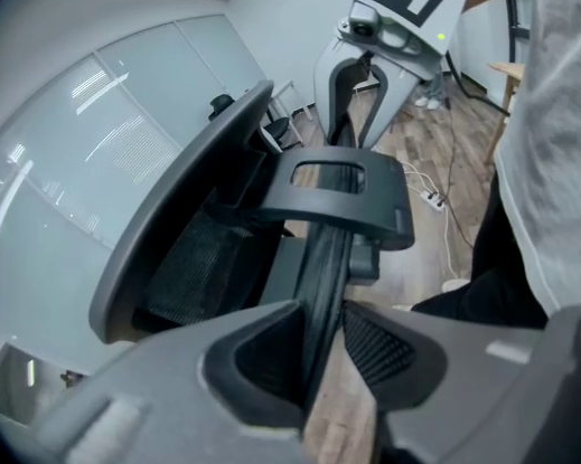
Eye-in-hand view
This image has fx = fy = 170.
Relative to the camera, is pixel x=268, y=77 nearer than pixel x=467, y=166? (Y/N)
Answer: N.
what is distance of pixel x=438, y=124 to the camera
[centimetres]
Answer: 116.5 centimeters.
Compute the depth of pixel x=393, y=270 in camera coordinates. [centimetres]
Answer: 91.7 centimeters.
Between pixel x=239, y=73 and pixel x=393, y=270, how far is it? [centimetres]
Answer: 335.7 centimeters.
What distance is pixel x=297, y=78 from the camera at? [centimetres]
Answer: 240.3 centimeters.
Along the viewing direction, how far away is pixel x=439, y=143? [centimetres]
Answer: 107.6 centimeters.
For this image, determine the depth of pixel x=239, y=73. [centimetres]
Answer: 204.6 centimeters.
